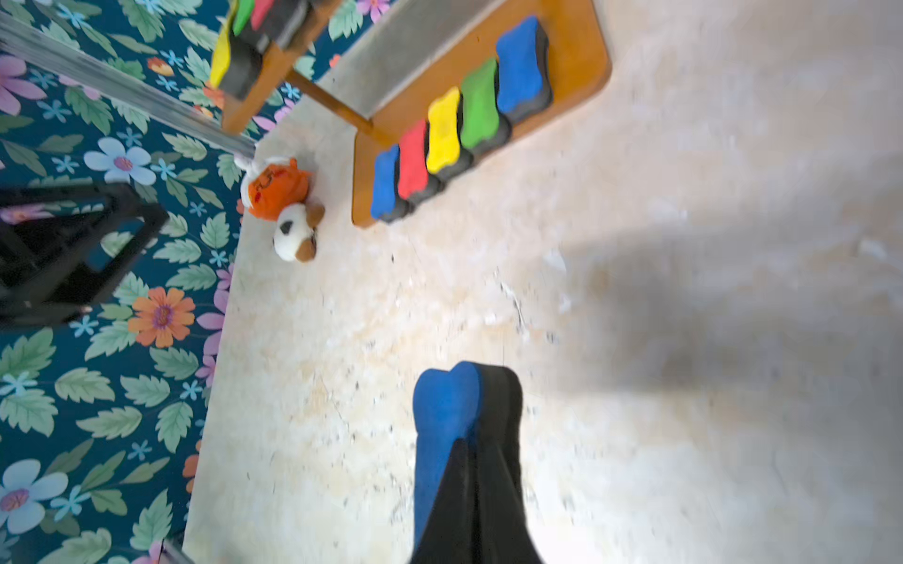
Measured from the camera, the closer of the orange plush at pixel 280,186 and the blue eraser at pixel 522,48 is the blue eraser.
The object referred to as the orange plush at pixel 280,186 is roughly 3.6 in long.
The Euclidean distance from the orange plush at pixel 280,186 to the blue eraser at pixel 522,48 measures 14.8 in.
